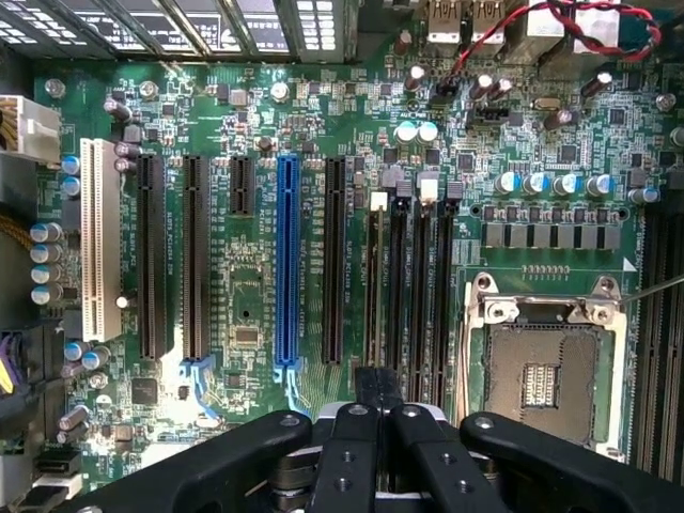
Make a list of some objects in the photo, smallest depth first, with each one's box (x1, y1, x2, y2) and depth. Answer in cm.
white power connector: [0, 95, 61, 165]; 16.5 cm
green motherboard: [35, 45, 684, 489]; 18.5 cm

